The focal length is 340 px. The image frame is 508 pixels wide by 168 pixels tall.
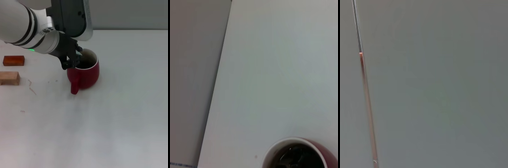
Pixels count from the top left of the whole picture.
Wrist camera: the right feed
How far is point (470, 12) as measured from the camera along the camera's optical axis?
59.3 centimetres

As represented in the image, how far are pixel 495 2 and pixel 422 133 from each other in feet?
0.923

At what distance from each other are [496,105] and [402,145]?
17.4 cm

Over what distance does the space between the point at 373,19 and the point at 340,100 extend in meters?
0.135

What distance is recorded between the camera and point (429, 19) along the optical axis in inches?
22.15

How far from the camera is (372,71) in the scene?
0.508 meters

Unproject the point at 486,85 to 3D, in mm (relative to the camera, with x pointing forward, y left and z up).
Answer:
(564, -104, -2)

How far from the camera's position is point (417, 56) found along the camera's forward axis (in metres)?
0.537

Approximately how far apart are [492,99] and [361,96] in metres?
0.213

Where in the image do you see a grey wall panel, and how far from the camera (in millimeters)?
[459,94], 542 millimeters

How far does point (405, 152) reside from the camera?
0.489m

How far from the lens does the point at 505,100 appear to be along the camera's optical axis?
56.8 cm

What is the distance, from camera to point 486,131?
540 millimetres

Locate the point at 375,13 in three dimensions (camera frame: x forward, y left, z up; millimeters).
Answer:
(535, 74, 108)

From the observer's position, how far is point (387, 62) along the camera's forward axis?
0.519 m
